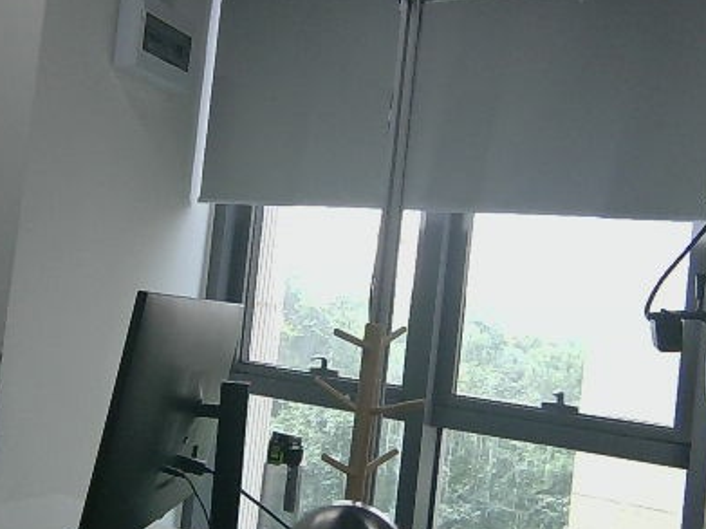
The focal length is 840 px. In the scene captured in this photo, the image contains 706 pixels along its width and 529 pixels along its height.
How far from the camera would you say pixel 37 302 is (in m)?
2.418

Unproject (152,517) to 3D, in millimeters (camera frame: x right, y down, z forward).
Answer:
(-280, 354, 1152)

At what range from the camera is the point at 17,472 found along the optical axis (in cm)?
237.7

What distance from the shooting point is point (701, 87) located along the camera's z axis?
2.519 metres

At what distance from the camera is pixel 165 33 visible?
2.843 m

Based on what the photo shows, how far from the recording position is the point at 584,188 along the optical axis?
2614 mm

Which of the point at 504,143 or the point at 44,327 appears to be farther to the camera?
the point at 504,143

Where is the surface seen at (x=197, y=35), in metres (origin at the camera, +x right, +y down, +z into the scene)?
(-0.569, -0.840, 3.062)

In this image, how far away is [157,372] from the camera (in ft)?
3.444

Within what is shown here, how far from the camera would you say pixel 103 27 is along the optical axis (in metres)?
2.619

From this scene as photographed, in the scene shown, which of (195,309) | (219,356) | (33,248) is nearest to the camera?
(195,309)

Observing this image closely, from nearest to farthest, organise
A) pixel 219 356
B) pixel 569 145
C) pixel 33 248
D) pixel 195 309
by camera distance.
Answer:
pixel 195 309
pixel 219 356
pixel 33 248
pixel 569 145

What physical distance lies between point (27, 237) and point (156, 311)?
153.4cm

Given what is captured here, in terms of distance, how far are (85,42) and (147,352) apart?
183.0cm

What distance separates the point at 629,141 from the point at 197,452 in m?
1.790

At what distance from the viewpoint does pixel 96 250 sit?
2.651 m

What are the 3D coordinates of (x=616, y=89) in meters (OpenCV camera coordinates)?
(0.793, -0.528, 2.613)

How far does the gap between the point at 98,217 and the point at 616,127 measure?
1.625 meters

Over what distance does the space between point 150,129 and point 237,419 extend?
1.884 meters

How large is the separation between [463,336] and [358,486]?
184.9cm

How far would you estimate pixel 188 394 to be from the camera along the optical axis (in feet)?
3.917

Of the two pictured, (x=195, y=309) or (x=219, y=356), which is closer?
(x=195, y=309)

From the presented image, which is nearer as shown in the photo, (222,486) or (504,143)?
(222,486)
